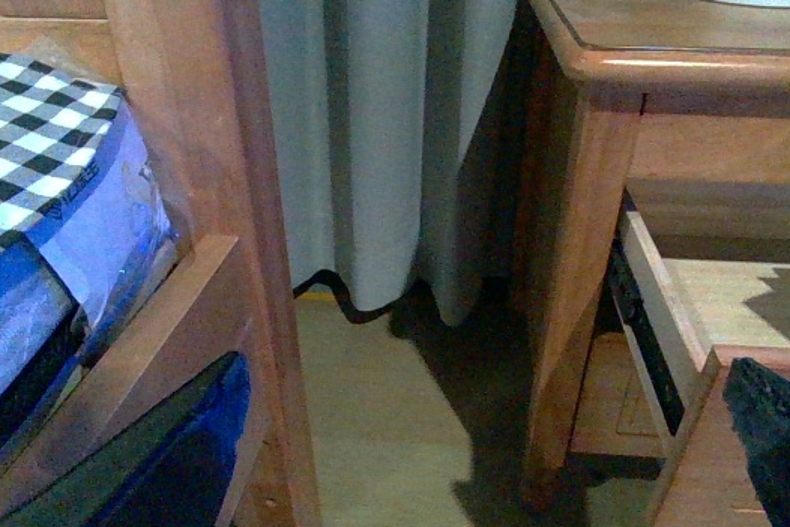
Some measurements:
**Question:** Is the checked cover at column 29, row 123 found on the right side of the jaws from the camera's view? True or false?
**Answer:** false

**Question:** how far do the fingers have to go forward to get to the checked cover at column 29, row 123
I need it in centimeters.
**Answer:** Close to 19 cm.

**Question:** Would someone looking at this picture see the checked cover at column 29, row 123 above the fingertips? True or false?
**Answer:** True.

